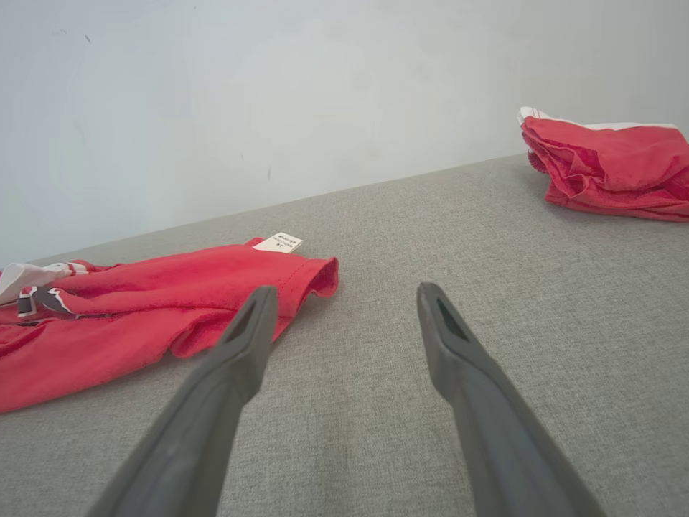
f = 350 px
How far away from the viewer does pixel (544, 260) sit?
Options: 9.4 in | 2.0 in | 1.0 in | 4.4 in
9.4 in
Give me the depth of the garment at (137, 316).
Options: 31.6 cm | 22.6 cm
22.6 cm
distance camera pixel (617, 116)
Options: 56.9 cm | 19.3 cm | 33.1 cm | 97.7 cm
56.9 cm
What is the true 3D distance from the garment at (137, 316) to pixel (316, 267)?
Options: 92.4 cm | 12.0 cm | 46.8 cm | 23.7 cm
12.0 cm
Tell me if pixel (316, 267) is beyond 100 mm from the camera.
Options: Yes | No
Yes
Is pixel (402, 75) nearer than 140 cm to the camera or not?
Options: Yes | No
Yes
